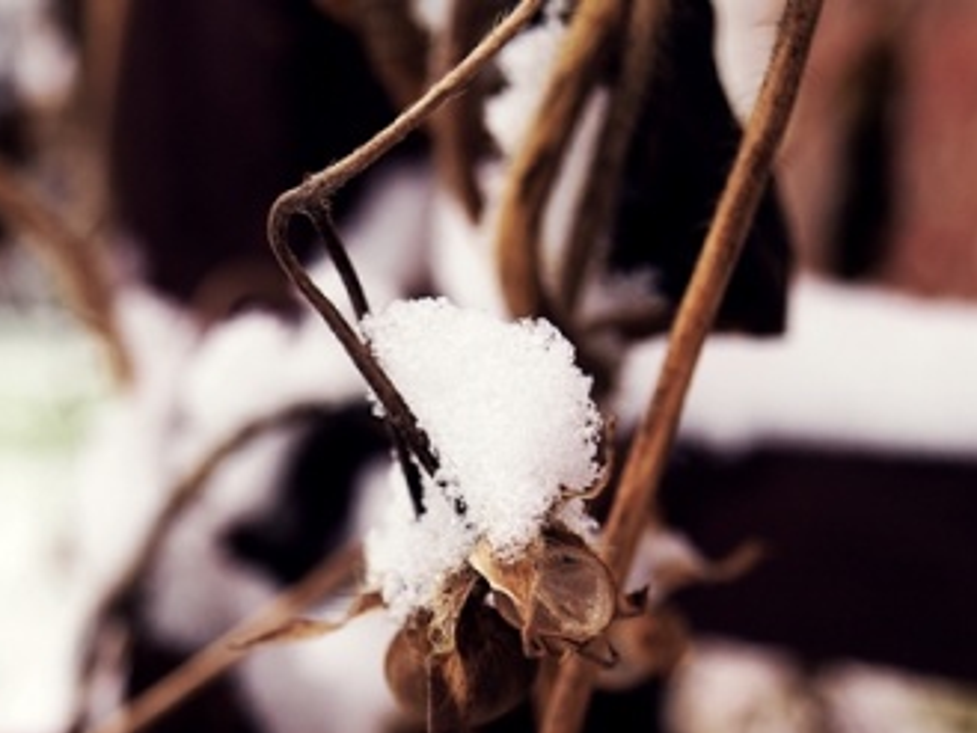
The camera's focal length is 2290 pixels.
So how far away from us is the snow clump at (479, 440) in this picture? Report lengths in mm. 157
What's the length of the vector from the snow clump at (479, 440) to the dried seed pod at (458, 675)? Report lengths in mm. 16
